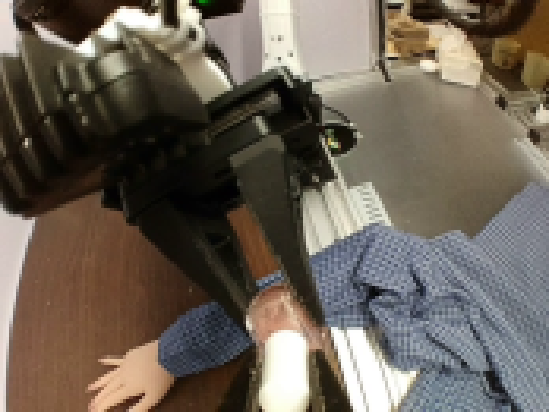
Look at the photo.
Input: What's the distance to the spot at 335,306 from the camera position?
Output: about 13.1 inches
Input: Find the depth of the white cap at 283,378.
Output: about 2.8 inches
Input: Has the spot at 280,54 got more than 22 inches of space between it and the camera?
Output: no
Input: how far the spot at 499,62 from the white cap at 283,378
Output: about 112.8 inches
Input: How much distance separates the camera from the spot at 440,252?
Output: about 11.7 inches
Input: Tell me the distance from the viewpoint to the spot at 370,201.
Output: about 16.9 inches
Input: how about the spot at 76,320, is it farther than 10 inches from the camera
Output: yes
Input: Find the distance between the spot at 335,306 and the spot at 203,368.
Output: about 7.2 inches
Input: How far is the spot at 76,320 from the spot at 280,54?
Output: about 22.3 inches
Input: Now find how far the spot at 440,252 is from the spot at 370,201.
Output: about 6.1 inches
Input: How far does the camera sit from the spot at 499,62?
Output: about 69.6 inches
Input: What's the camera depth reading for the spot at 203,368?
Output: about 12.5 inches
